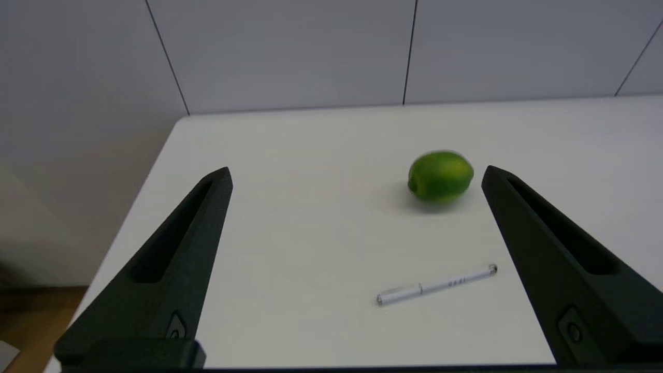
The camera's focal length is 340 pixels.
**Suppose a robot must pull the lime, not push it, so it lines up with the image centre. Which side of the lime should the gripper hold, left or right?**
left

**Which way should I slide the picture under the crop box to centre the lime, left or right?**
left

